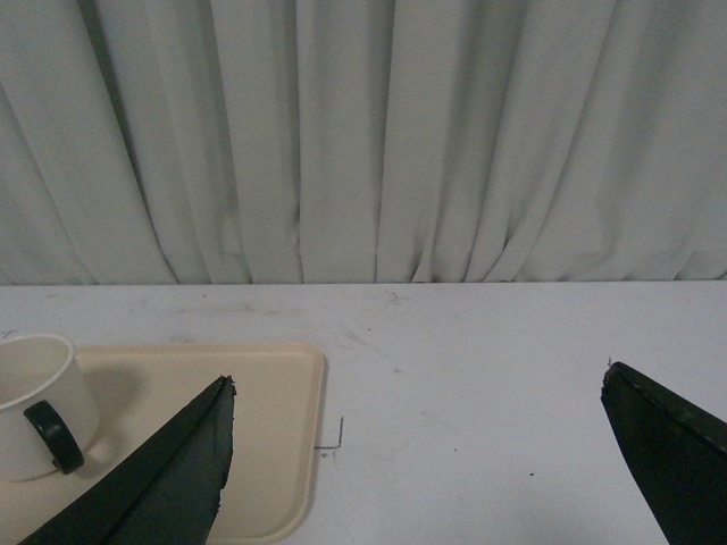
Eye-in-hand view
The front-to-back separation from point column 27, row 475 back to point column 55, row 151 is 0.132 m.
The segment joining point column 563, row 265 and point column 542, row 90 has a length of 0.251 m.
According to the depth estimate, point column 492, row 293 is 0.615 m from the camera.
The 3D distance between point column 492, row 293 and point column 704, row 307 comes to 0.271 m.
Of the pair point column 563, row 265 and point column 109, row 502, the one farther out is point column 563, row 265.
